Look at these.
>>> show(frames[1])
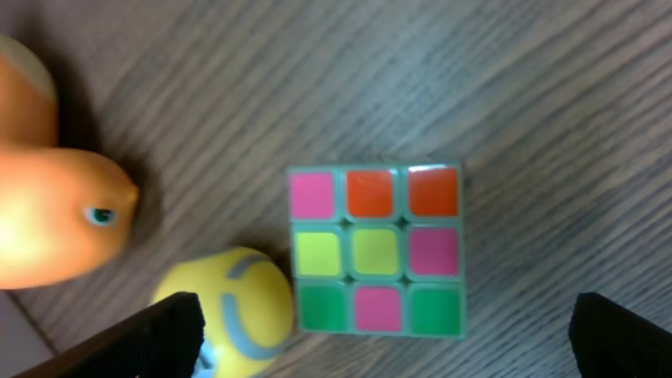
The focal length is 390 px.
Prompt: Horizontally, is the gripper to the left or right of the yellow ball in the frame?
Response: right

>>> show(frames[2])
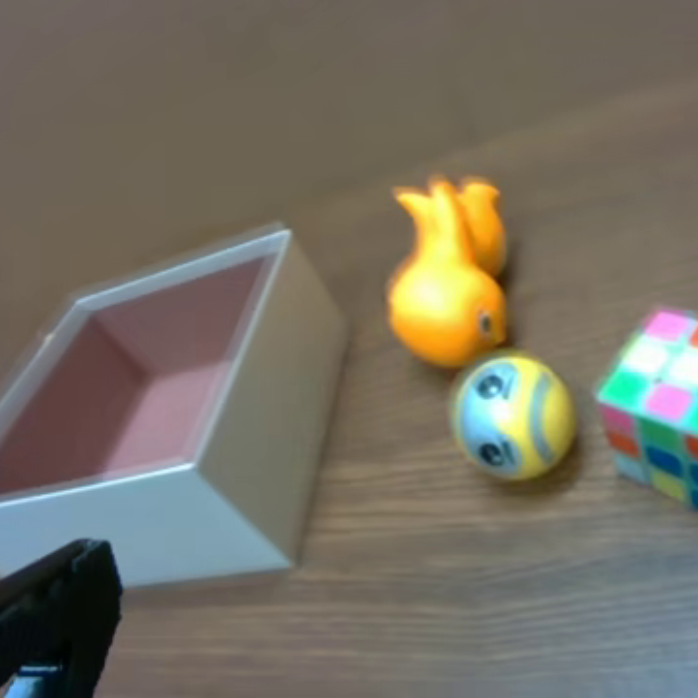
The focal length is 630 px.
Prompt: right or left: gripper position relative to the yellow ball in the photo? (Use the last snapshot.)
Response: left

